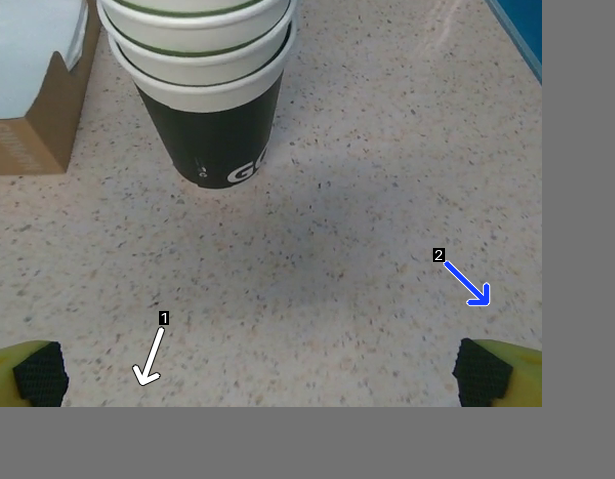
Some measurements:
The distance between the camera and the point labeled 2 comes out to 0.24 m.
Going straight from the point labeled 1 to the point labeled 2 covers 0.20 m.
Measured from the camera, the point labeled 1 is 0.21 m away.
